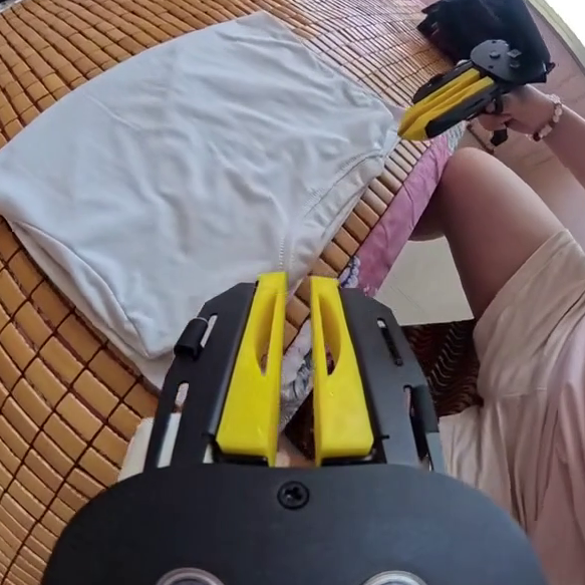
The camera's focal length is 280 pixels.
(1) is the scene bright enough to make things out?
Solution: Yes, it's well lit and the main items are easy to make out.
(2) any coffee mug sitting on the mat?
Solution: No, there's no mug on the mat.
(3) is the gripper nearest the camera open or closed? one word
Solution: Open
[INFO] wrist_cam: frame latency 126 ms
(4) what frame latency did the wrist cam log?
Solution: 126 ms
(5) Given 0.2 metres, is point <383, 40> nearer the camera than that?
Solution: no
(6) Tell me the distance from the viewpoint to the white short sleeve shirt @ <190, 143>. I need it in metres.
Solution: 0.228
